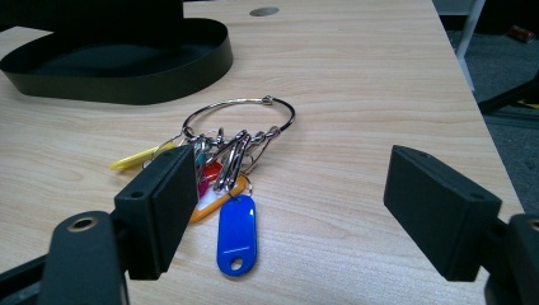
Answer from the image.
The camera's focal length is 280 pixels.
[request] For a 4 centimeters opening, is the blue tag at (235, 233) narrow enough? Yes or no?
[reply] yes
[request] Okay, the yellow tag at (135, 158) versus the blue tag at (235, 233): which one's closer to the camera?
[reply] the blue tag
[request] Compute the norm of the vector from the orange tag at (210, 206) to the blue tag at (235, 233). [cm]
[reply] about 2.6 centimeters
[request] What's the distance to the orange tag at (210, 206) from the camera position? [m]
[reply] about 0.165 meters
